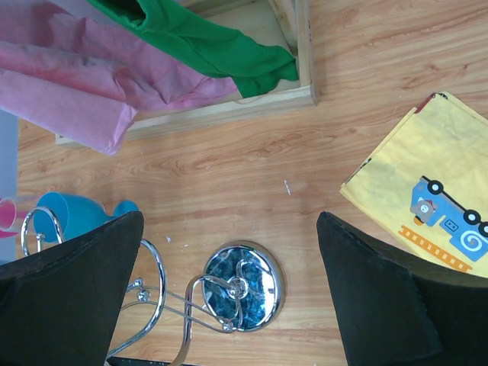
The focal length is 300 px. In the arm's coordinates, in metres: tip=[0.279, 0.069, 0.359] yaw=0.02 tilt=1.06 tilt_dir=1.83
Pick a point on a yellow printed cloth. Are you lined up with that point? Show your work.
Yellow printed cloth: pixel (421, 183)
Going straight down, the gripper lands at: (323, 223)
Gap right in the picture ≈ 0.136 m
Gap up in the picture ≈ 0.054 m
Picture right, in the arm's axes = (cos(yaw), sin(yaw)) = (cos(0.02), sin(0.02)) = (1.000, 0.020)
Picture up, in the arm's axes = (-sin(yaw), cos(yaw)) = (-0.020, 1.000)
Move = gap right × picture right + gap up × picture up = 0.136 × (1.000, 0.020) + 0.054 × (-0.020, 1.000) = (0.135, 0.057) m
Target = tip + move = (0.279, 0.069) + (0.135, 0.057) = (0.414, 0.126) m
Distance to move = √(0.135² + 0.057²) = 0.147 m
Lined up (within 0.02 m)? 0.147 ≥ 0.02, so no
